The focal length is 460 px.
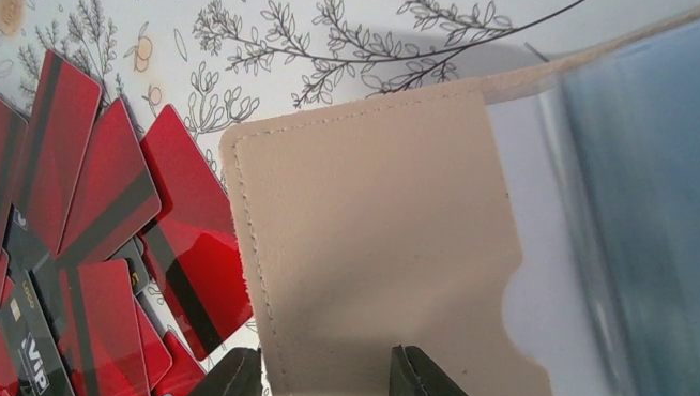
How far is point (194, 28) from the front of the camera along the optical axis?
0.540 ft

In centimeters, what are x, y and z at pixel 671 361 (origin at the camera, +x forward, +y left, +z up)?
(9.8, -6.7, -3.4)

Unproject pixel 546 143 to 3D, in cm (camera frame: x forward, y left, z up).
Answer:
(10.9, -4.5, 1.2)

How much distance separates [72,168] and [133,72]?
0.06 m

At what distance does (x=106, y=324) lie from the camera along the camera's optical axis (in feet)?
0.64

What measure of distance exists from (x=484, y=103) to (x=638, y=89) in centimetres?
3.1

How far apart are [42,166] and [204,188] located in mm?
114

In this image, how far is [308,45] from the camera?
14.0cm

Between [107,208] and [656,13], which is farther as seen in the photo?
[107,208]

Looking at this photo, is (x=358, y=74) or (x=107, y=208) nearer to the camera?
(x=358, y=74)

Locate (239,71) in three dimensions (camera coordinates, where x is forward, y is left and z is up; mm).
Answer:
(155, 38, 43)

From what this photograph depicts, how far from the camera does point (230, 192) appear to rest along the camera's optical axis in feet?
0.31

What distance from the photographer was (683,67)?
9.6 centimetres

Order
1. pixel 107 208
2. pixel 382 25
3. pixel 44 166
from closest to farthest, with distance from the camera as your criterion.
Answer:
1. pixel 382 25
2. pixel 107 208
3. pixel 44 166

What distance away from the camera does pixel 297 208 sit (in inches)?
3.79

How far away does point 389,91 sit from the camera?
128 mm

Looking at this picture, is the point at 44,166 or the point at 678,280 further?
the point at 44,166

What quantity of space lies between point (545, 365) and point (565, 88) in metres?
0.06

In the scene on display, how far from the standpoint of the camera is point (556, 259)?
0.11 metres

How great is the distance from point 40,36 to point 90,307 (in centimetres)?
13.6

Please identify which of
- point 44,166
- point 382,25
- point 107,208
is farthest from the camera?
point 44,166

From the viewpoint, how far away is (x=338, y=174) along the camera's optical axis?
0.10 meters

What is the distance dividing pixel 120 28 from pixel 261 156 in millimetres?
134
